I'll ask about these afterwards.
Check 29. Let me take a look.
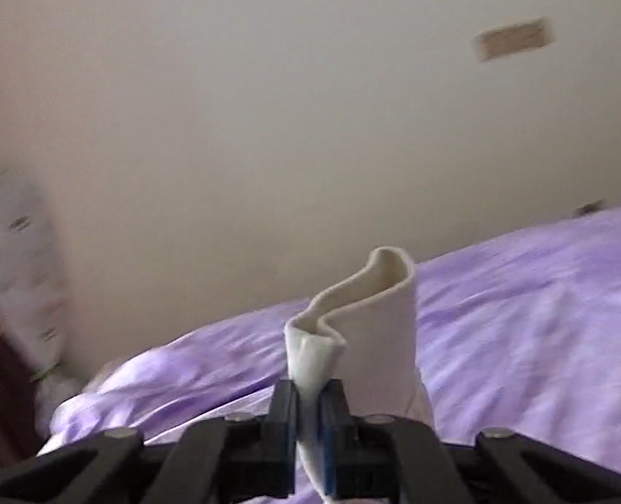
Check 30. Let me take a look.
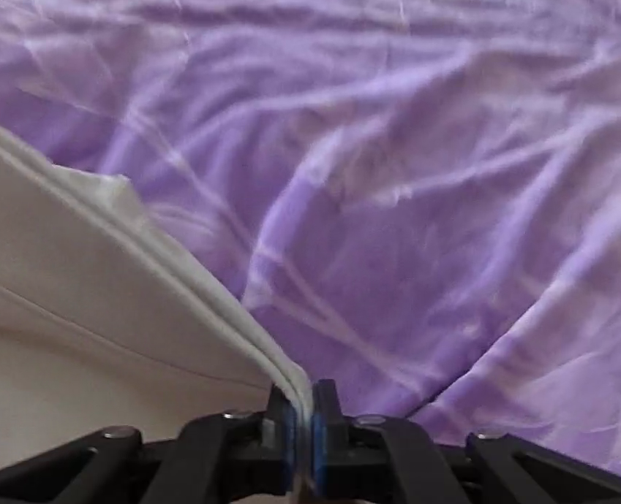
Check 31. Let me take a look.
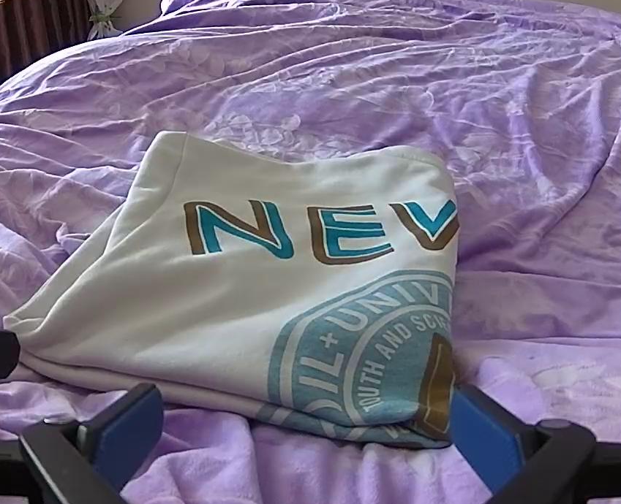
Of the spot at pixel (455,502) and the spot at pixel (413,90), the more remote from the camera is the spot at pixel (413,90).
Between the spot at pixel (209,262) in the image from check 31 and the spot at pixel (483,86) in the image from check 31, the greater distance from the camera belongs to the spot at pixel (483,86) in the image from check 31.
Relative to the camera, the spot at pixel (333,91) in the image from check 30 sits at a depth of 0.33 metres.
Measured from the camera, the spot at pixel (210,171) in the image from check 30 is 0.27 metres away.
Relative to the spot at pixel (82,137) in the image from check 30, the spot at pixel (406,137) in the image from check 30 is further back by 0.05 metres.
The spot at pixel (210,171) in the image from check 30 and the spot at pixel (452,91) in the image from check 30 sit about 0.19 metres from each other.
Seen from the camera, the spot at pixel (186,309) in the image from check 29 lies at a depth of 2.03 metres.
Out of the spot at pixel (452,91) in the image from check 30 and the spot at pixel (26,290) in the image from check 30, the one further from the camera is the spot at pixel (452,91) in the image from check 30.
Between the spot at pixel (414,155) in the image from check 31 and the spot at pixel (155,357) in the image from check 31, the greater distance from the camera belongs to the spot at pixel (414,155) in the image from check 31.
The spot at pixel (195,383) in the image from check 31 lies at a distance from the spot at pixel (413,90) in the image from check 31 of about 0.55 metres.
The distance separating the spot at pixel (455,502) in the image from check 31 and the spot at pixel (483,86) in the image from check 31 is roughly 0.64 metres.
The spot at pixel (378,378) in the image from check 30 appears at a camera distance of 0.24 metres.
